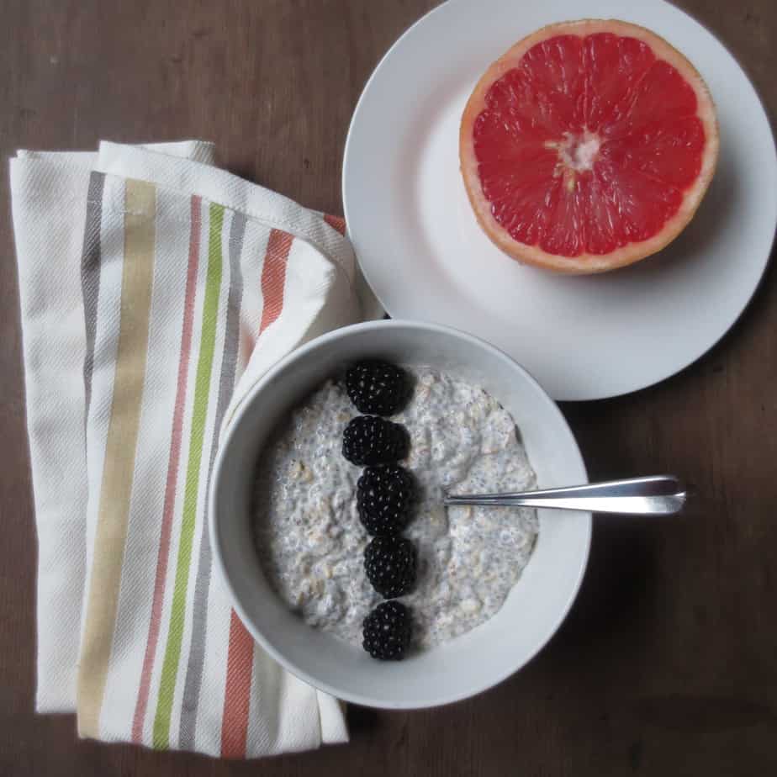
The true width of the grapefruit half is 10.4 centimetres.
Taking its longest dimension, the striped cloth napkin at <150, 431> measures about 26.3 centimetres.
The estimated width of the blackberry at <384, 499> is 2.1 centimetres.
